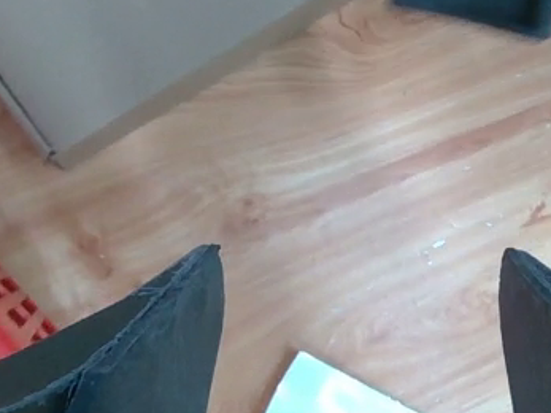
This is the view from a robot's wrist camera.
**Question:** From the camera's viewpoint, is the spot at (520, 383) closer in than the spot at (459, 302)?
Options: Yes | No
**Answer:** Yes

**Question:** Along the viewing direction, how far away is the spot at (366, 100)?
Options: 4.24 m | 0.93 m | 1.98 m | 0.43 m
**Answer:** 0.43 m

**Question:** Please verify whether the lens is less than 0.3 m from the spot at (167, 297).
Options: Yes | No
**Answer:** Yes

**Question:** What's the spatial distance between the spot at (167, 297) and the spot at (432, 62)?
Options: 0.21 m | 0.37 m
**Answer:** 0.37 m

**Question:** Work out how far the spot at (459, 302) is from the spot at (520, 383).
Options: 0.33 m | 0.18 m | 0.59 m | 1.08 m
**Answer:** 0.33 m

